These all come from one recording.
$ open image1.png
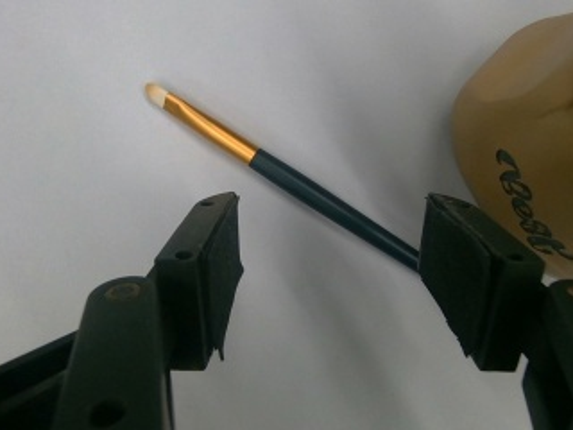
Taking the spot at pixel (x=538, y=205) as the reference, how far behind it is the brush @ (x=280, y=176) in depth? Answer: 3.3 cm
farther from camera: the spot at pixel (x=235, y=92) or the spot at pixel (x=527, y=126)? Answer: the spot at pixel (x=235, y=92)
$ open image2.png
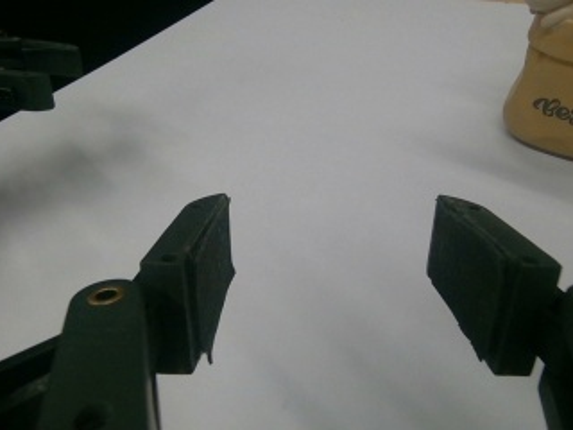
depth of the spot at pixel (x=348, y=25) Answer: 42.0 cm
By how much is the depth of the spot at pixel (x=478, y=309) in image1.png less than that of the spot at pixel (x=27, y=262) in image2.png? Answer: 21.3 cm
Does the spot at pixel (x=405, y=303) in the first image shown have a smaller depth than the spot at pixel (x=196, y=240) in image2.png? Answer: no
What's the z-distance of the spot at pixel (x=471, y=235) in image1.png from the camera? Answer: 7.9 cm
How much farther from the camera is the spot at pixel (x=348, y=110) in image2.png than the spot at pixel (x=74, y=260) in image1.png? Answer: 17.6 cm
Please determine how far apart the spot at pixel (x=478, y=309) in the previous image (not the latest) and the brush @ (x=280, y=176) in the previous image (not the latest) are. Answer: 7.5 cm
